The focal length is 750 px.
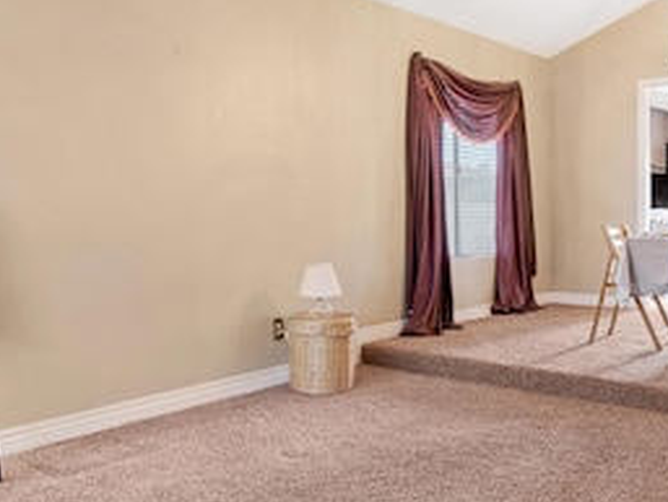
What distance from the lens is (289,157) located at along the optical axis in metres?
4.65

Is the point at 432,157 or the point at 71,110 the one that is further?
the point at 432,157

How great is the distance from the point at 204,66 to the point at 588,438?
2734mm

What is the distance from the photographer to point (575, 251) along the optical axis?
7.20 metres

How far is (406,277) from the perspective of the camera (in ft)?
18.4

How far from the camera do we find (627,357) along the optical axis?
4.70m

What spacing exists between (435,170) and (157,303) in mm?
2554

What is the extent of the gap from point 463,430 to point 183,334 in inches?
60.9

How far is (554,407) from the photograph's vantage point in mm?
4063

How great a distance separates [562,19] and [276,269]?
367 centimetres

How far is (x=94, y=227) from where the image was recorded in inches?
143

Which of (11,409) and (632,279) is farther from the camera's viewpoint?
(632,279)

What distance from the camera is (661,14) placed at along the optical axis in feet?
21.5

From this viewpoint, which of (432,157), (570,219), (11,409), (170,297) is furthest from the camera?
(570,219)

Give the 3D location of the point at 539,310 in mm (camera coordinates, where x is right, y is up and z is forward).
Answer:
(1795, -509, 6685)

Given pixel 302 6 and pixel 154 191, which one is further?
pixel 302 6

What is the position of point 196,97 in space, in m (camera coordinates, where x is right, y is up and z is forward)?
(-0.76, 0.85, 4.08)

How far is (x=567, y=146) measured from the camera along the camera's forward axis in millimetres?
7167

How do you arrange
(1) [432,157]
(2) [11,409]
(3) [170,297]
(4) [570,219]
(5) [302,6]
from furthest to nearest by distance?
(4) [570,219] → (1) [432,157] → (5) [302,6] → (3) [170,297] → (2) [11,409]

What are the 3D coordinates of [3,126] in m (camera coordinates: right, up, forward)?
(-1.49, 0.57, 3.29)

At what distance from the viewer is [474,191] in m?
6.40

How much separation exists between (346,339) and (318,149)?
1.27 m

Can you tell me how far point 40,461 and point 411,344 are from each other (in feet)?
8.60
